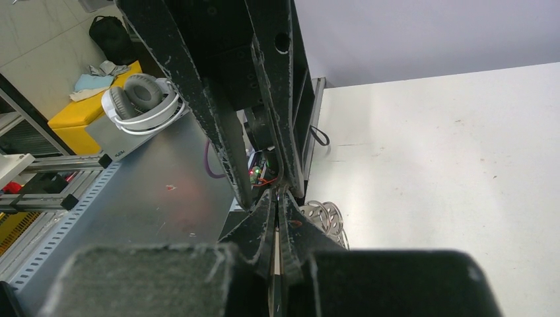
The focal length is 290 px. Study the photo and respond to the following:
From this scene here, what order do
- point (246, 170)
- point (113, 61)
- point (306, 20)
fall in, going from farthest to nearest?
point (113, 61)
point (306, 20)
point (246, 170)

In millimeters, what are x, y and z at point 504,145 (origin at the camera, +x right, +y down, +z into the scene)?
(345, -24, 436)

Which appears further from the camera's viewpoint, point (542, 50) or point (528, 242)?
point (542, 50)

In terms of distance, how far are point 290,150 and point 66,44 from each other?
2859mm

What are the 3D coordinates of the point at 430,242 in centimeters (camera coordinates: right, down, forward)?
(18.9, 10.3, 35.8)

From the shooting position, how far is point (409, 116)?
53.8 cm

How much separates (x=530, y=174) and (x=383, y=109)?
0.853ft

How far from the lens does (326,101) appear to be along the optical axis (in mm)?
643

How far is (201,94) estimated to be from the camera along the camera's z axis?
0.15m

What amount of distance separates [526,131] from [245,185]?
50.0 centimetres

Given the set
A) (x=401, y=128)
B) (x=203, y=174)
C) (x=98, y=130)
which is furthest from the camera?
(x=98, y=130)

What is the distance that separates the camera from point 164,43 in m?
0.13

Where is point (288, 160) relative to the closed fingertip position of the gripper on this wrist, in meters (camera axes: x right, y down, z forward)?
(0.006, -0.018, 0.002)

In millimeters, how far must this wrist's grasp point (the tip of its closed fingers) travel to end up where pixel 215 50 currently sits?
84

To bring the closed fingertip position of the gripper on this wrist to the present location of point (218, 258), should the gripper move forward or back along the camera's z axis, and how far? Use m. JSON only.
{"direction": "back", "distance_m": 0.117}

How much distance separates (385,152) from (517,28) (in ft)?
1.32

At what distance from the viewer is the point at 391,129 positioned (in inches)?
20.66

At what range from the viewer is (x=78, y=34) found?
2324 millimetres

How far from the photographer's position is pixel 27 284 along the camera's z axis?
0.48 meters

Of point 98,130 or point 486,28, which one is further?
point 98,130

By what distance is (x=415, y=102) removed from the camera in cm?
56.4

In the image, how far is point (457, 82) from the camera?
0.58 m

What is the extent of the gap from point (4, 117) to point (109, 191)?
2.27 metres

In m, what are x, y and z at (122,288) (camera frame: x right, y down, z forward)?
(-0.017, 0.014, 0.030)

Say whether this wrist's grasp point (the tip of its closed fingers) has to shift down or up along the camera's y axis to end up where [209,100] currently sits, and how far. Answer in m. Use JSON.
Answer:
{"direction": "up", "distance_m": 0.049}

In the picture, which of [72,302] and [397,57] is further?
[397,57]

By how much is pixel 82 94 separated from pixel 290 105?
8.888ft
